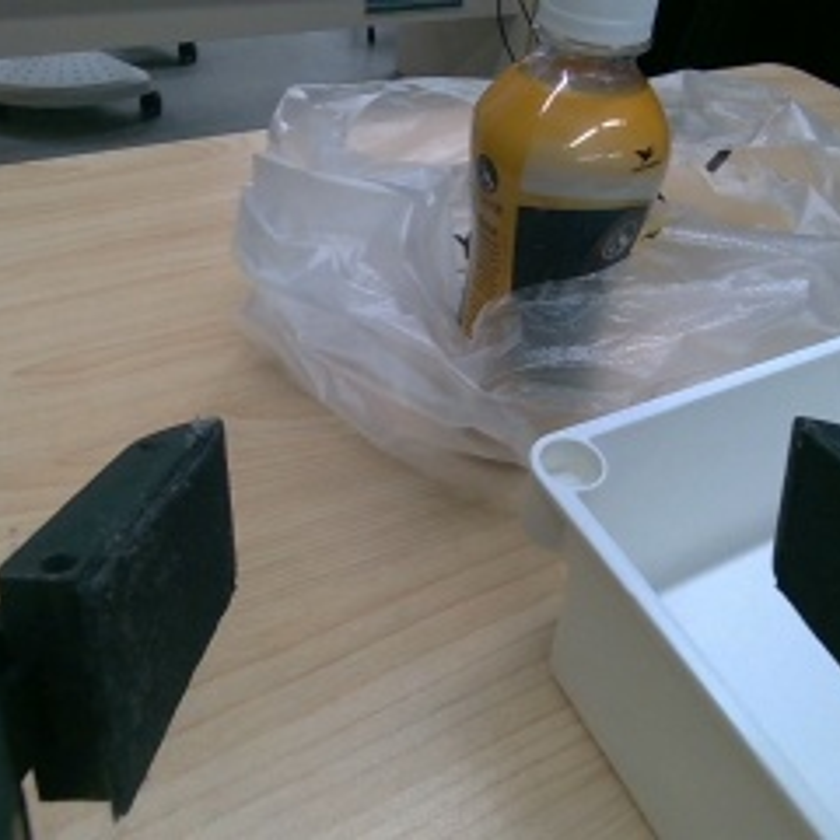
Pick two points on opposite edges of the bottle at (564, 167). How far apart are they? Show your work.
Real span ~ 5.3 cm
Edges: (473, 161), (662, 174)
Span in the image = sqrt((662 - 473)**2 + (174 - 161)**2) = 189 px
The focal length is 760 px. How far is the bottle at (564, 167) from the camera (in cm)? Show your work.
Depth = focal length * real span / span in the image = 760 * 5.3 / 189 = 21.3 cm
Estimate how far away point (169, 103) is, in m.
1.855
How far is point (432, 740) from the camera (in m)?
0.214
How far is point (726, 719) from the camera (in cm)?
14.2
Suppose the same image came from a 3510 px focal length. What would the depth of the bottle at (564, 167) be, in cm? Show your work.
Depth = focal length * real span / span in the image = 3510 * 5.3 / 189 = 98.4 cm
